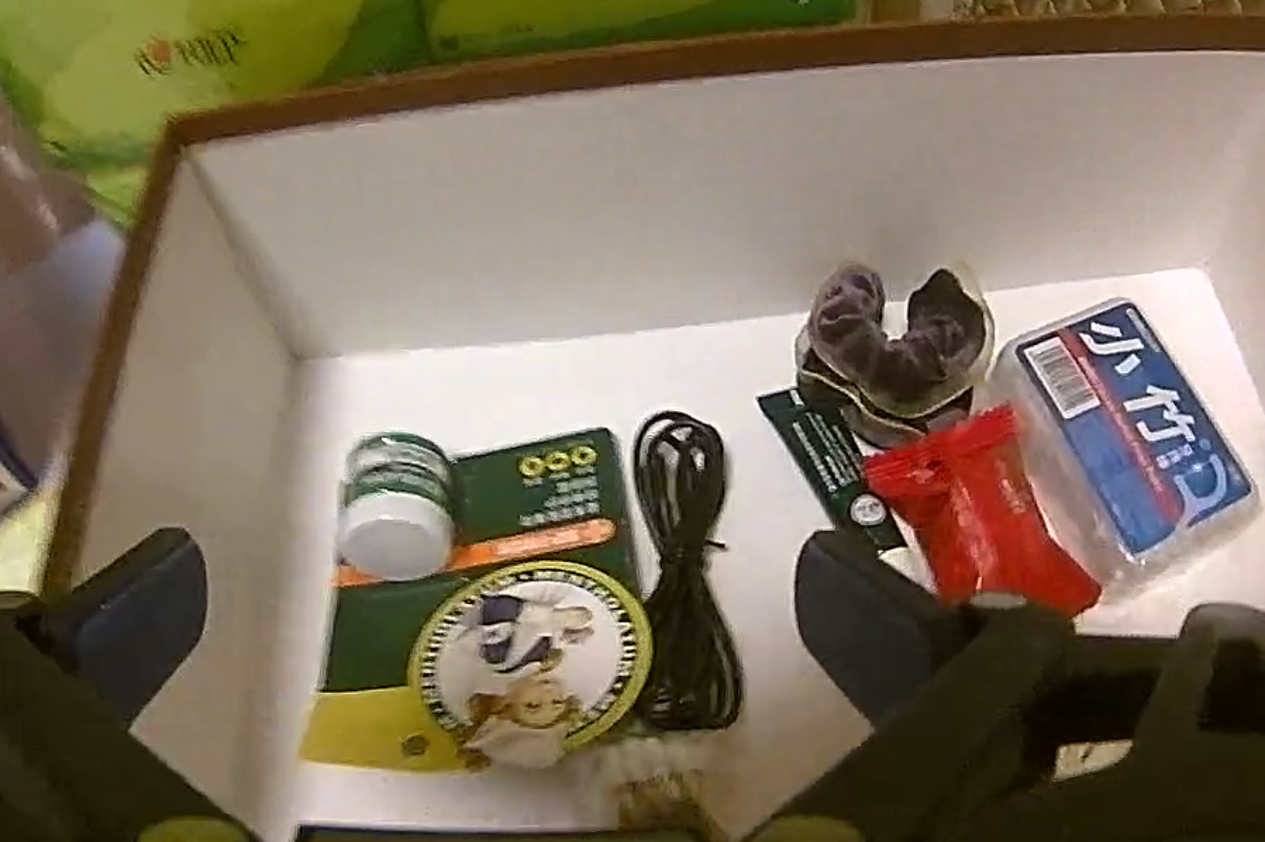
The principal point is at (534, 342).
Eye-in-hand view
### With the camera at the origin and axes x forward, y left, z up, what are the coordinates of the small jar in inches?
(11.7, 1.1, -2.3)

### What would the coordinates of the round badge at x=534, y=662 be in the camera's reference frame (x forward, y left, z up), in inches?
(10.7, -0.3, -4.0)

